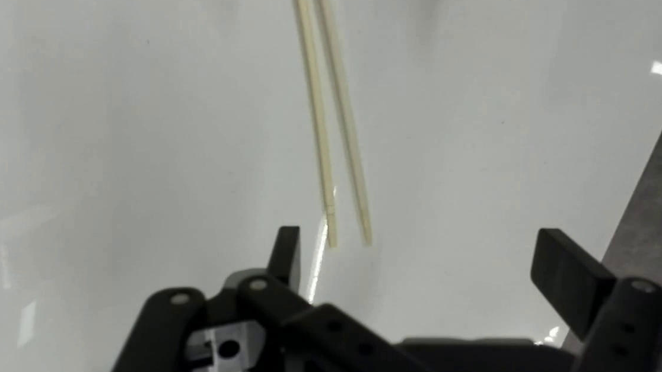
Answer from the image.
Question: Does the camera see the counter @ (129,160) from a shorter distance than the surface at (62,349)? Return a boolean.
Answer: true

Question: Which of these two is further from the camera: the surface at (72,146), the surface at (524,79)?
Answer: the surface at (72,146)

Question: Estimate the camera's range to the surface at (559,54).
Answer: approx. 21.8 centimeters

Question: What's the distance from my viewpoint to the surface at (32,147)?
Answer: approx. 28.0 centimeters

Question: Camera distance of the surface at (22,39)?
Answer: approx. 25.7 centimeters

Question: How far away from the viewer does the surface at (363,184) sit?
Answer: approx. 25.4 centimeters

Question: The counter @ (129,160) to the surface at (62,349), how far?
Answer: approx. 17.5 centimeters

